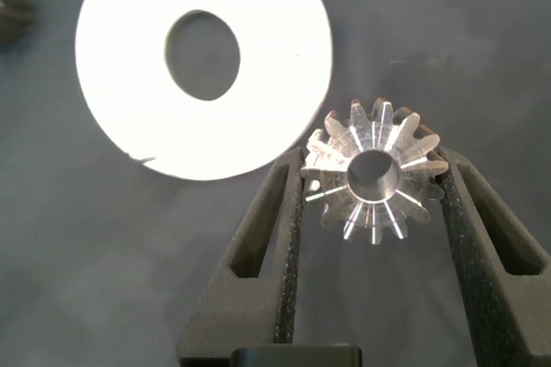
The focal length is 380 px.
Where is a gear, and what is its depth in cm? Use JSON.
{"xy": [392, 164], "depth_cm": 11.2}
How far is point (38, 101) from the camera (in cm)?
22.9
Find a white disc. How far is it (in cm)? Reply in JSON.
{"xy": [201, 140], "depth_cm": 21.9}
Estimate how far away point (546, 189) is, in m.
0.220
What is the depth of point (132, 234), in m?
0.237
